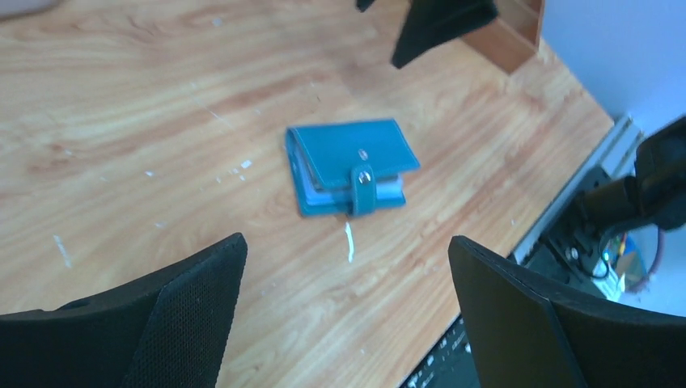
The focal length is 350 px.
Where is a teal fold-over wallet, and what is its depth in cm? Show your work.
Position in the image: (351, 158)
Edge pixels: (292, 173), (419, 163)
Apparent size = √((419 − 292)² + (173 − 163)²) = 127 px
Actual size ≈ 11.4 cm
Distance from the camera = focal length × actual size / apparent size = 350 × 11.4 / 127 = 31.4 cm
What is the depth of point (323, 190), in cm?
28.5
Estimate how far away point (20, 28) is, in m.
0.255
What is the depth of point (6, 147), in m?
0.222
